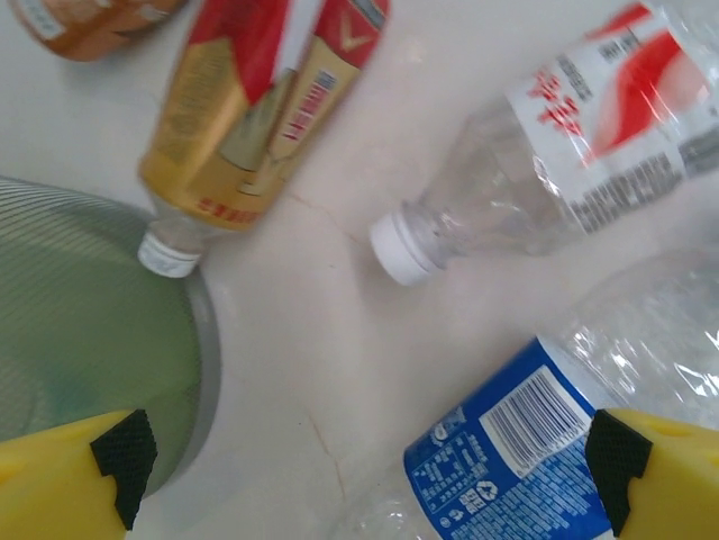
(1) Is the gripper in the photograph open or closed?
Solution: The gripper is open.
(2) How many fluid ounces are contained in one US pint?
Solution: One US pint contains 16 US fluid ounces.
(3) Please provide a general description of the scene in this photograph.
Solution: Several plastic bottles with colourful labels lie on a pale surface marked with a few thin brownish lines. A round, greenish mesh container stands at the left edge. Parts of a yellow and black gripper are visible in the lower corners.
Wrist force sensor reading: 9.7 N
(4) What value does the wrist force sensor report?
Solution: 9.7 N
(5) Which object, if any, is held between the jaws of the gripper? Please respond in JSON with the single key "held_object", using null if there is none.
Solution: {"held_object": null}
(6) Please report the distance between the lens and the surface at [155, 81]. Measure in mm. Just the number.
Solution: 299
